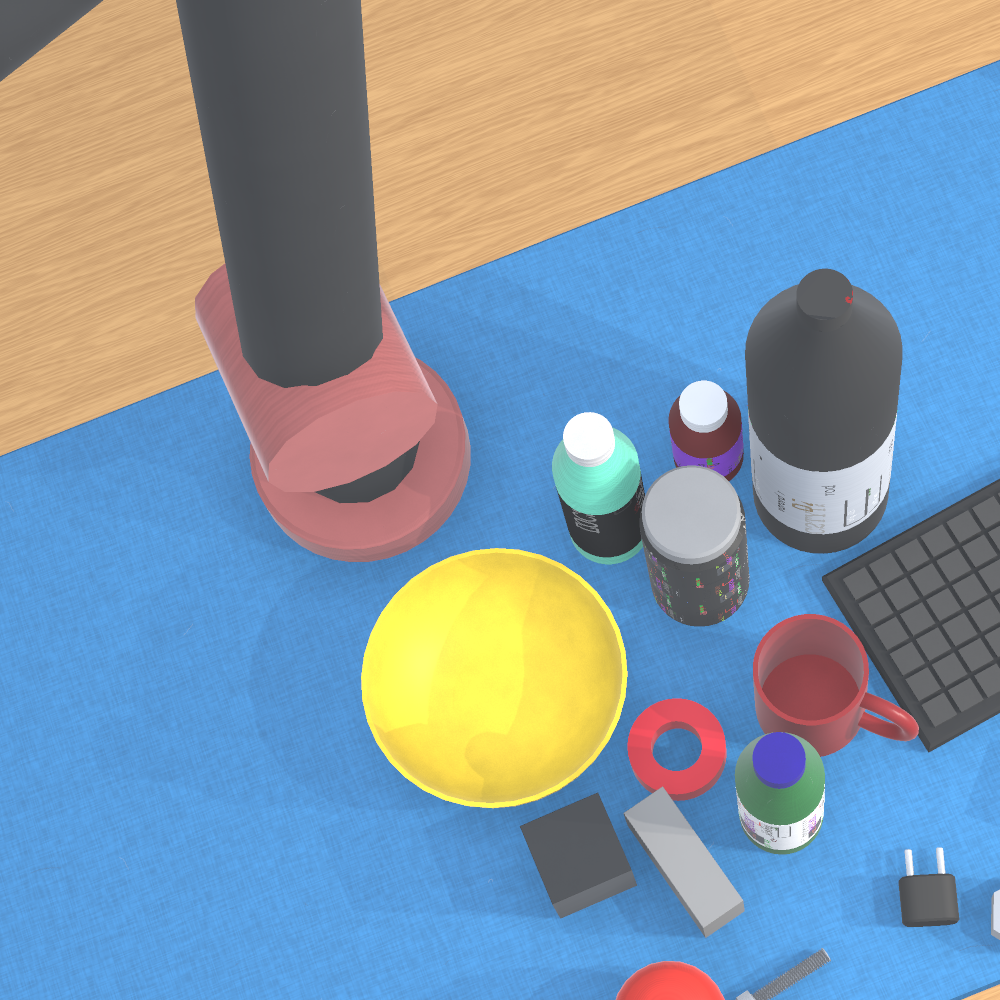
Find the distance between the mug at 820,686 and the camera. I need it in m. A rough figure will do.
Answer:
1.5
Does the bolt at 788,977 sit beyond the 0.98 metres mark from the camera? Return a boolean.
Answer:
true
Would the charger at 928,895 be more than 0.6 metres from the camera in this shot? Return a boolean.
Answer:
true
i need the depth for the bottle at 822,411
I need it in m. A rough figure will do.
Answer:
1.3
From this vantage point, how far off is the spot at 454,663? I need it in m. A rough figure will do.
Answer:
1.6
What depth would a depth sensor at the camera report for the spot at 404,541? I need it in m. A rough figure will do.
Answer:
1.6
Depth to the spot at 61,39, please. I need it in m. A rough figure will do.
Answer:
2.8
Depth check: which is nearer the camera, the spot at 642,809 or the spot at 379,151?
Answer:
spot at 642,809
